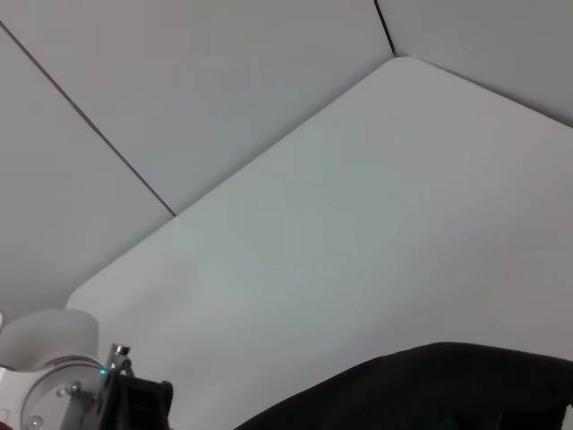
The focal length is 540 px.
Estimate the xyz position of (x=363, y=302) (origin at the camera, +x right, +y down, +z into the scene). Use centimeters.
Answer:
(6.9, 8.3, 52.0)

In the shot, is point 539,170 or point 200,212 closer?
point 539,170

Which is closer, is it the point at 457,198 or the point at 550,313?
the point at 550,313

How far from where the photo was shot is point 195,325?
0.600 m

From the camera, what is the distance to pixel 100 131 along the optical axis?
65.9 cm

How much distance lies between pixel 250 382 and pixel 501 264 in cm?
25.5

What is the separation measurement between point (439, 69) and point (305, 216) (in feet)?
0.885

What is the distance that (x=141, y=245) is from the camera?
748mm

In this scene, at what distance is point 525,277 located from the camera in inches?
18.28

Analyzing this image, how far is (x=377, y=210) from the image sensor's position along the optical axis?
0.593m

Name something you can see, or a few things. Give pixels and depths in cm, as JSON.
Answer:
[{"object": "pale table", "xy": [339, 252], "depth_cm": 57.7}]

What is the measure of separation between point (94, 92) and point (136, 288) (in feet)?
0.798

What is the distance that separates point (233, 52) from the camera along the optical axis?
2.234ft

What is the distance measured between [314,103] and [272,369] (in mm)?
400

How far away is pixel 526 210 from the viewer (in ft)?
1.666

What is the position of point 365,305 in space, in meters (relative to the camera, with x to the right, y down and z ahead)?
(0.070, 0.085, 0.518)

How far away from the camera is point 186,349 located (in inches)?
22.93
